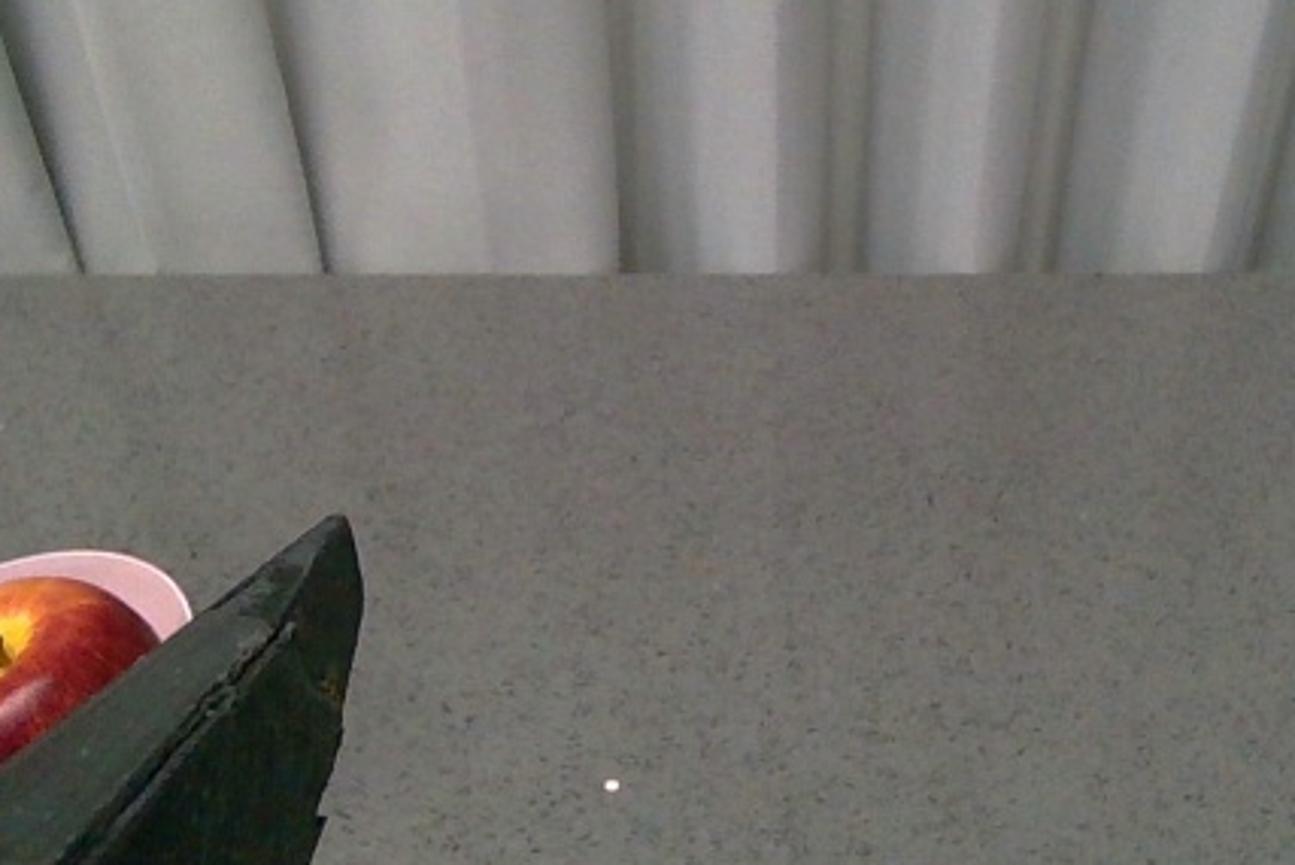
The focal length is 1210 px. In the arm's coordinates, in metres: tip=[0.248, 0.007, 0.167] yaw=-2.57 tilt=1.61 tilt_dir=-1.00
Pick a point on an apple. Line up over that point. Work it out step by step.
Apple: at (4, 681)
Where the gripper would land: below the image
Error right in the image ≈ -0.228 m
Error up in the image ≈ 0.176 m
Image right, in the arm's axes = (cos(yaw), sin(yaw)) = (cos(-2.57), sin(-2.57)) = (-0.841, -0.541)
Image up, in the arm's axes = (-sin(yaw), cos(yaw)) = (0.541, -0.841)
Move = error right × image right + error up × image up = -0.228 × (-0.841, -0.541) + 0.176 × (0.541, -0.841) = (0.287, -0.025) m
Target = tip + move = (0.248, 0.007) + (0.287, -0.025) = (0.535, -0.018) m
Length of the move = √(0.287² + (-0.025)²) = 0.288 m
Lined up already (within 0.02 m)? 0.288 ≥ 0.02, so no
